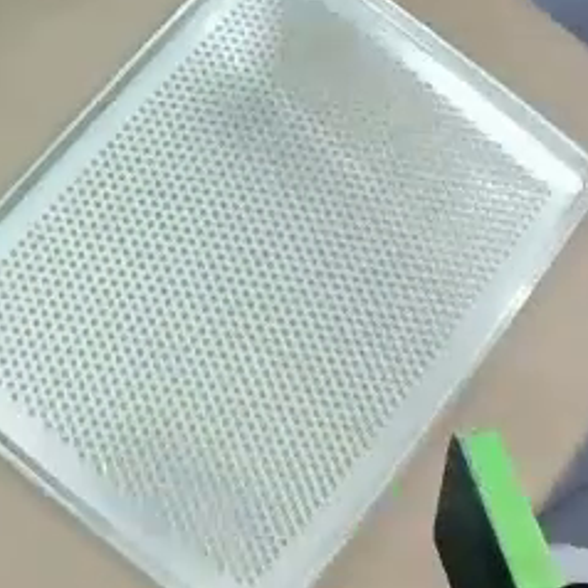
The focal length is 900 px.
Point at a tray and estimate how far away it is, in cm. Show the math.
Pixel: (248, 280)
Opposite edges: (62, 503), (436, 36)
Size in pixels = √((436 − 62)² + (503 − 36)²) = 598 px
Real size ≈ 40.6 cm
Depth = focal length × real size / size in pixels = 900 × 40.6 / 598 = 61.1 cm
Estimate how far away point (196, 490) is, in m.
0.539
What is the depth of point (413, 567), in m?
0.532
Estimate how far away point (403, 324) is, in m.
0.571
